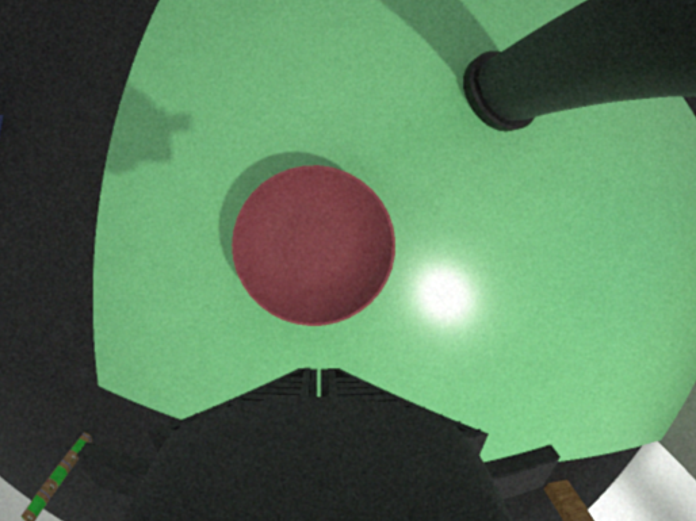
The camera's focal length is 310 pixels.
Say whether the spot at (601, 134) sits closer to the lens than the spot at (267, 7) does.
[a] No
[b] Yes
a
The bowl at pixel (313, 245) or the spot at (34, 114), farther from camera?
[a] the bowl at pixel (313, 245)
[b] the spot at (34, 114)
b
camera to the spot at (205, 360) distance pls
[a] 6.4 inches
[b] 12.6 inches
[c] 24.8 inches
b
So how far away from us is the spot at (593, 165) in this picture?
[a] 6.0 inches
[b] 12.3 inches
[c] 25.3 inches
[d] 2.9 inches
b
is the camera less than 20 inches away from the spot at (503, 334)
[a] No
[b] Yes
b
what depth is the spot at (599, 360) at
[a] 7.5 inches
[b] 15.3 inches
b
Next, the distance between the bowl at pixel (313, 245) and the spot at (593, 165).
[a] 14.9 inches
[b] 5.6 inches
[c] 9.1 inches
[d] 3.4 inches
a
